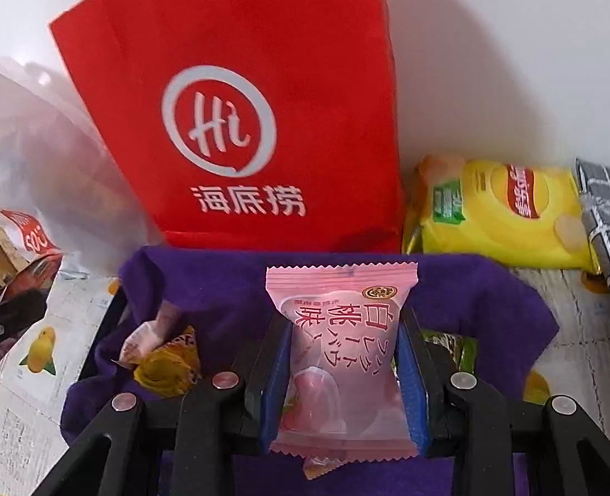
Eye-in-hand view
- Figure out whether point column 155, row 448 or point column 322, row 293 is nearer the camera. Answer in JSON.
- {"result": "point column 155, row 448"}
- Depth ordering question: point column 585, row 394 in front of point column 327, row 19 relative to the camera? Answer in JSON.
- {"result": false}
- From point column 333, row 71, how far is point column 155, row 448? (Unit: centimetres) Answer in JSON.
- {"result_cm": 17.5}
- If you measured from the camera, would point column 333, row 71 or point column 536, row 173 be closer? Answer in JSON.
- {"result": "point column 333, row 71"}
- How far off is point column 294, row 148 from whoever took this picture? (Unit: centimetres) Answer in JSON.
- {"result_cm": 20.5}
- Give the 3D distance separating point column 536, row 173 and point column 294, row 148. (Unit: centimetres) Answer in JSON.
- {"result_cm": 22.8}
